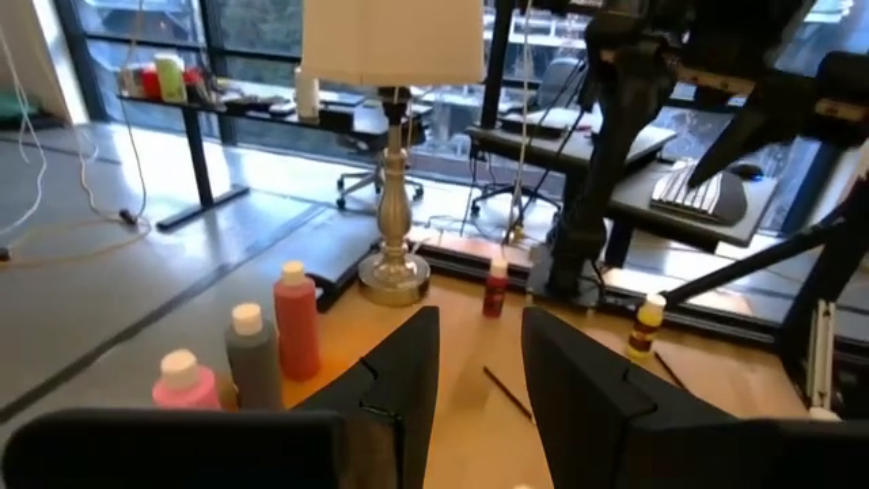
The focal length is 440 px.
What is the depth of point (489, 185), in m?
3.397
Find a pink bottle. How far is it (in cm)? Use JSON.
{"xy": [185, 387], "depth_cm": 37.7}
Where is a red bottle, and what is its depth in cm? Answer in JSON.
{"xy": [496, 280], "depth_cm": 70.8}
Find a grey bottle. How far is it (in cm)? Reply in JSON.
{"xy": [251, 334], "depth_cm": 44.6}
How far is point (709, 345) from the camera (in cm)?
71.3
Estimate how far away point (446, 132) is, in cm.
348.0
